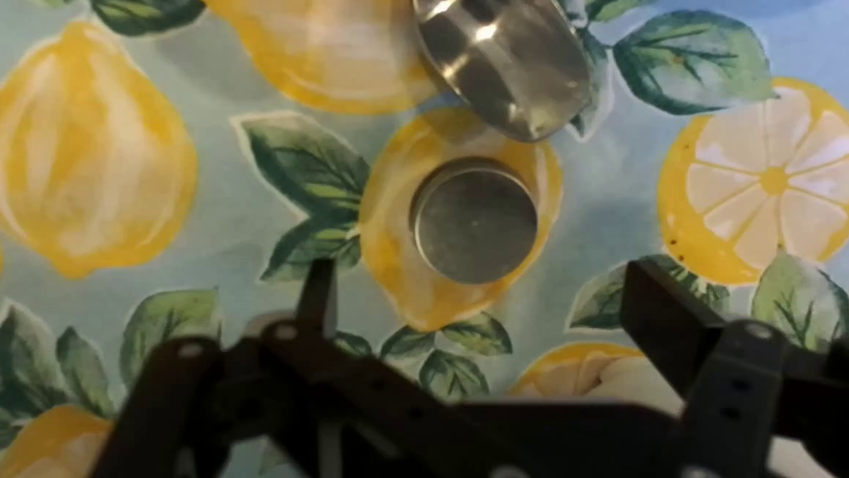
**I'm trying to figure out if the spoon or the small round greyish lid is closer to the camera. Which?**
The spoon

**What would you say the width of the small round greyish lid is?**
Approximately 4.1cm

